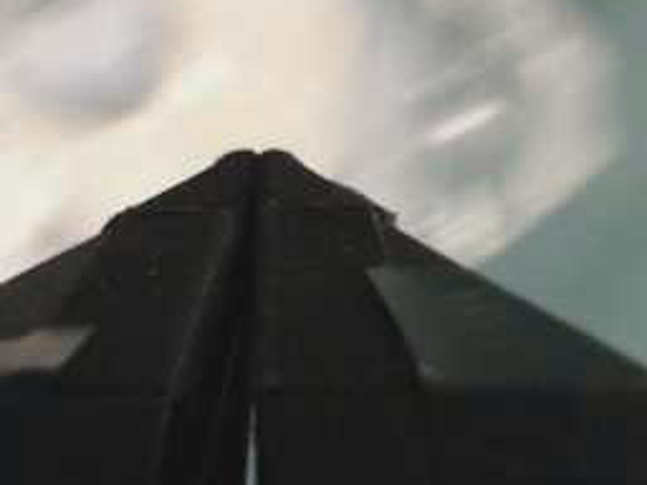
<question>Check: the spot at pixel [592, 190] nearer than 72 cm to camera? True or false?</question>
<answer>true</answer>
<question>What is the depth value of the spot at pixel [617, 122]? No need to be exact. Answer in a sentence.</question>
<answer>The distance from the camera to the spot at pixel [617, 122] is 42 cm.</answer>
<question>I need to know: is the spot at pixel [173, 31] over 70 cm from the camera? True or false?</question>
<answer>false</answer>
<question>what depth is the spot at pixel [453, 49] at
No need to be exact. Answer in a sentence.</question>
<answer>The spot at pixel [453, 49] has a depth from the camera of 38 cm.</answer>
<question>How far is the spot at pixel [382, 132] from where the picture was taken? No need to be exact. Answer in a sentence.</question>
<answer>The spot at pixel [382, 132] lies at roughly 36 cm from the camera.</answer>
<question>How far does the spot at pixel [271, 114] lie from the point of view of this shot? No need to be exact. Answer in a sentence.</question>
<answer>The photo places the spot at pixel [271, 114] at a depth of 33 cm.</answer>
